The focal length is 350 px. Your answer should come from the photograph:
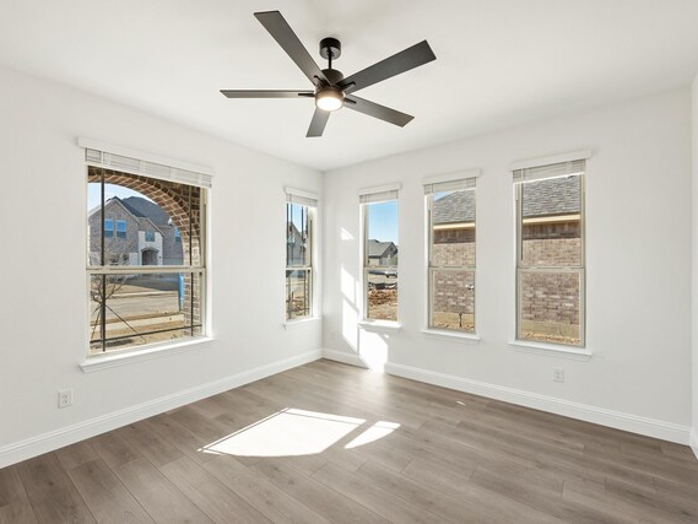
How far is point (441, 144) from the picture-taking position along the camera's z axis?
398cm

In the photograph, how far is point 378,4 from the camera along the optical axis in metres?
1.85

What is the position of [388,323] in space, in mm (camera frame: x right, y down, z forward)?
(497, 779, 4511)

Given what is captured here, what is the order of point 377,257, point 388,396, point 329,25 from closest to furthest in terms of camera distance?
point 329,25 < point 388,396 < point 377,257

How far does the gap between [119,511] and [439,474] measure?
1.93 m

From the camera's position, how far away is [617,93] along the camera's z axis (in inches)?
112

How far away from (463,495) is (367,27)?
9.26ft

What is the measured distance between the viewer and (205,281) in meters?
3.70

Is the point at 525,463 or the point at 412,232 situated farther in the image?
the point at 412,232

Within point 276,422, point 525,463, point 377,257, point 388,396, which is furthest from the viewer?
point 377,257

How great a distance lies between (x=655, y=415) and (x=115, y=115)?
16.5ft

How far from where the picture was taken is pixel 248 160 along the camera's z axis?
407cm

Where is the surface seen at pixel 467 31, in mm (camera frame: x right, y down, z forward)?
(696, -1351, 2078)

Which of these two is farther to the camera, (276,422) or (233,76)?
(276,422)

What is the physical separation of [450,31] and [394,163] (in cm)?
231

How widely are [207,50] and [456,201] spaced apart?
281 cm

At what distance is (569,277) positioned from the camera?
10.8ft

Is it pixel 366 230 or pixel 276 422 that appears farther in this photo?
pixel 366 230

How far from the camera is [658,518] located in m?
1.96

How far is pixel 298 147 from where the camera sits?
4.10 m

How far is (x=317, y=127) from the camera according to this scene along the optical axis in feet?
8.36

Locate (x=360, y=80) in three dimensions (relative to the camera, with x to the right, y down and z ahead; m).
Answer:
(0.06, -1.03, 2.01)

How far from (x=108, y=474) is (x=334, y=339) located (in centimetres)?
300
